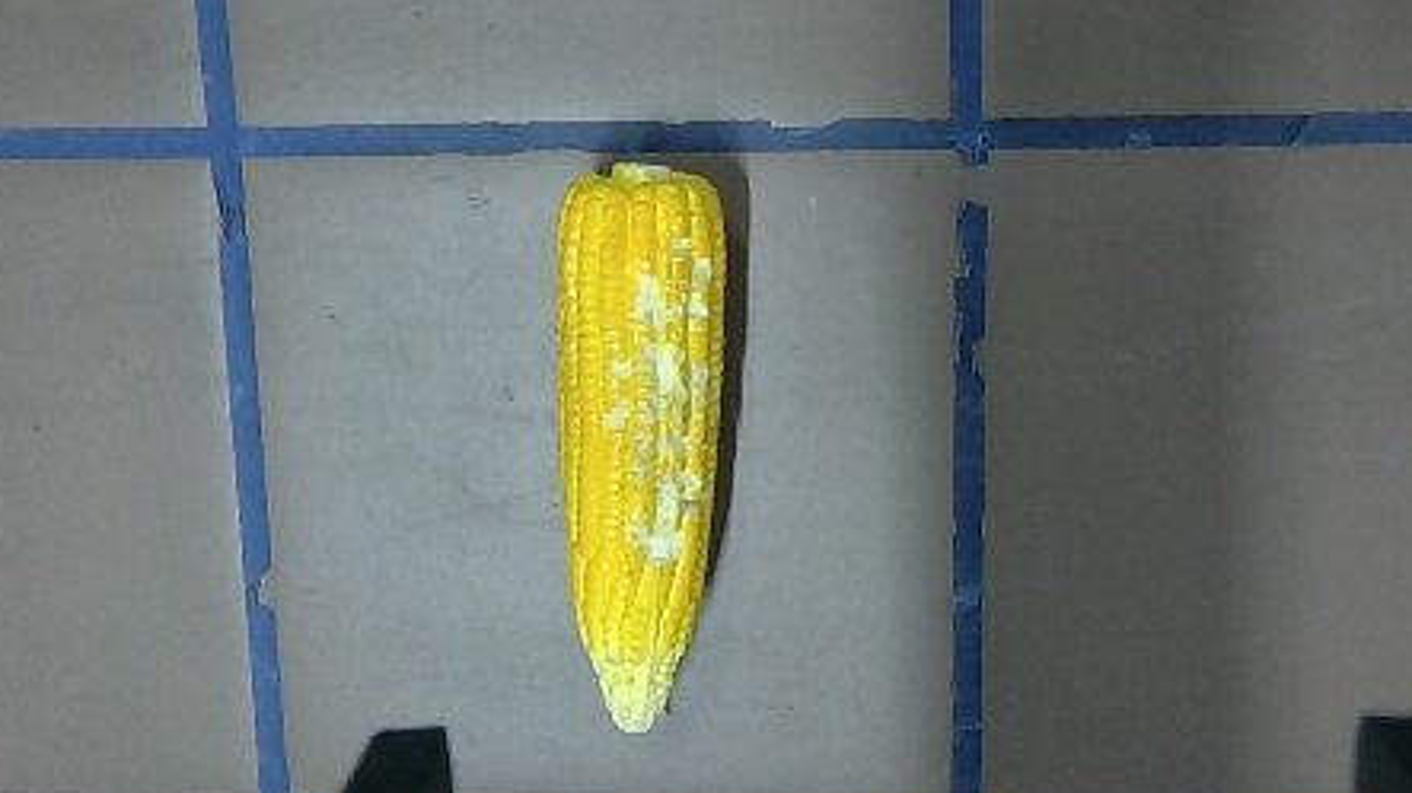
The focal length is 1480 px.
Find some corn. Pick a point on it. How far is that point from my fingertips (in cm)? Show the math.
Where the fingertips would meet: pixel (891, 758), depth ≈ 16.0 cm
Corn: pixel (645, 230), depth ≈ 43.1 cm
Forward = object depth - fingertip depth = 43.1 - 16.0 = 27.1 cm
Right of the fingertips ≈ -5.1 cm
Down from the fingertips ≈ -5.7 cm
Straight-line distance = √(forward² + right² + down²) = √(27.1² + (-5.1)² + (-5.7)²) = 28.2 cm
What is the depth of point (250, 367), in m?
0.489
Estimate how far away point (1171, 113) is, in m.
0.463
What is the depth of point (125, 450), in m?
0.496
